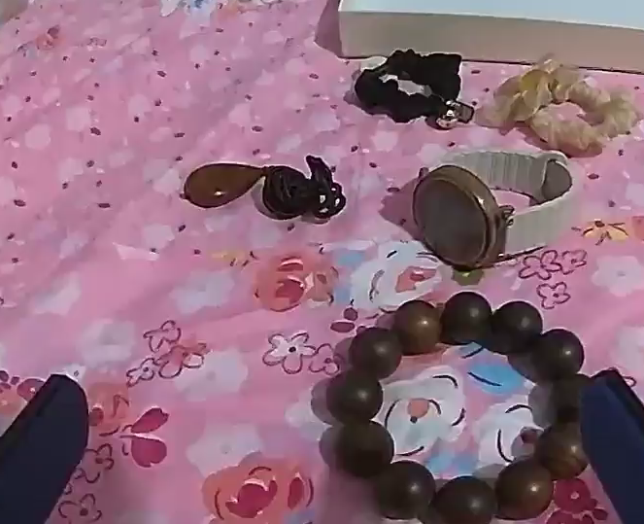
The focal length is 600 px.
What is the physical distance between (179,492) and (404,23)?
11.88 inches

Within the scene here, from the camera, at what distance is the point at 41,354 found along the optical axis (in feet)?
0.74

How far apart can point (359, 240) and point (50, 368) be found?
0.14m

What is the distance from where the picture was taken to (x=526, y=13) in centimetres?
41.7

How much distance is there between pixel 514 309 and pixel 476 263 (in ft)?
0.12

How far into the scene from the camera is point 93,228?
0.916 feet

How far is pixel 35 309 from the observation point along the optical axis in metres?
0.24

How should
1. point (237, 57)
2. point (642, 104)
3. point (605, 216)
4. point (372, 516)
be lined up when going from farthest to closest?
point (237, 57) → point (642, 104) → point (605, 216) → point (372, 516)

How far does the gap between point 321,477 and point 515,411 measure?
7.1 centimetres

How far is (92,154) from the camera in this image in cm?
32.4

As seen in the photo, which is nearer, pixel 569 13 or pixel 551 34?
pixel 551 34

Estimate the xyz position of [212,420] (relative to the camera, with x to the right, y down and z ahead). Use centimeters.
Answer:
(-4.0, 5.8, 21.1)

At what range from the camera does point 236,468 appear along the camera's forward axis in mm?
198

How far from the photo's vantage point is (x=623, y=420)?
0.295ft

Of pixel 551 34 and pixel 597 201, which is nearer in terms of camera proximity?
pixel 597 201

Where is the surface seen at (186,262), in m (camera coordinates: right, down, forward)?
(-0.061, 0.000, 0.266)

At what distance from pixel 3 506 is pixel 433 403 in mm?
159

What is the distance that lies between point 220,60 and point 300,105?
7.9 cm

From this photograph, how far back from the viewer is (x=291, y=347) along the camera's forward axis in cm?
23.0

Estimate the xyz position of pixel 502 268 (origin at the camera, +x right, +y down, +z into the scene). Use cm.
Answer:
(7.7, 0.4, 24.8)

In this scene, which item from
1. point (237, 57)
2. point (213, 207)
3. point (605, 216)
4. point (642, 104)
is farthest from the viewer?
point (237, 57)

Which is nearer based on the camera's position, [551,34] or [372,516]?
[372,516]

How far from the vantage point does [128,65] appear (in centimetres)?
38.2
